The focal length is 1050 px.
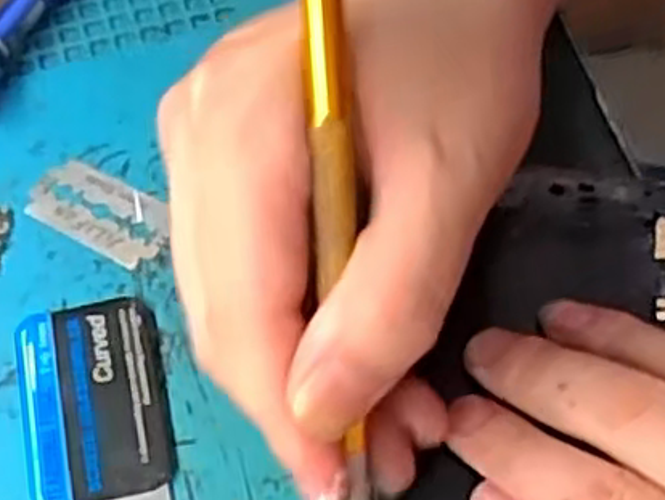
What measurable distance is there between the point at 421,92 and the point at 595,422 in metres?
0.077

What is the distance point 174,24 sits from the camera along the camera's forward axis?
33.2 cm

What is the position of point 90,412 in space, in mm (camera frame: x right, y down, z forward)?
(-61, 41, 261)

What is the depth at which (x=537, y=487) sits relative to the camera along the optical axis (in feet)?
0.717

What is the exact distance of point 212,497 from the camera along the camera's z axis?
25.2cm

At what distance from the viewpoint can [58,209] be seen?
0.971 ft

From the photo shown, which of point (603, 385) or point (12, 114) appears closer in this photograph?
point (603, 385)

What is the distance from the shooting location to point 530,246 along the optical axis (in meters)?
0.280

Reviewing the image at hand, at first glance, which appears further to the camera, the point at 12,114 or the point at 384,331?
the point at 12,114

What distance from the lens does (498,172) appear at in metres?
0.219

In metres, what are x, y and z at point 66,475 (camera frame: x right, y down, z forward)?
(-0.065, 0.055, 0.253)

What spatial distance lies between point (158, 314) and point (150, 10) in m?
0.109

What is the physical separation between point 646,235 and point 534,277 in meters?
0.033

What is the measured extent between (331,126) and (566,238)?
10.1 cm

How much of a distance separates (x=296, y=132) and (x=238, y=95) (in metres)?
0.013

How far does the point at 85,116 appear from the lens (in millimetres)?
313

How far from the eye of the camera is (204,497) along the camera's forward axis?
0.825 feet

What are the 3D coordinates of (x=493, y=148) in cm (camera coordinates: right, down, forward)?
(3.3, -2.0, 21.9)

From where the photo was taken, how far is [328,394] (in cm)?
20.3

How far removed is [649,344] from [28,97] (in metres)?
0.192
